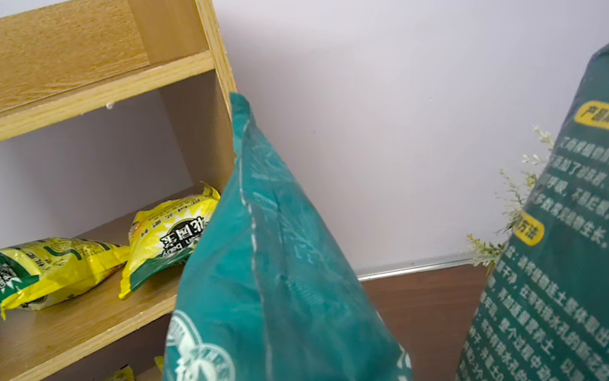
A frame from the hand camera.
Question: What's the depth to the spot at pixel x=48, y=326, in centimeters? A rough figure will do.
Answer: The spot at pixel x=48, y=326 sits about 32 cm away.

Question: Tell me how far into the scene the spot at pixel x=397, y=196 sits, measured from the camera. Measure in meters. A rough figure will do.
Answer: Depth: 0.57 m.

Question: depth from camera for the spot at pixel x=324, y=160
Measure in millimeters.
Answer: It's 557 mm away.

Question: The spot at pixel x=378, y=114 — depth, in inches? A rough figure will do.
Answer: It's roughly 21 in from the lens.

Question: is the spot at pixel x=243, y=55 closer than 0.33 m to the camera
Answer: no

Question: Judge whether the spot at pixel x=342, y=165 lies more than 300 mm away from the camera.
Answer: yes

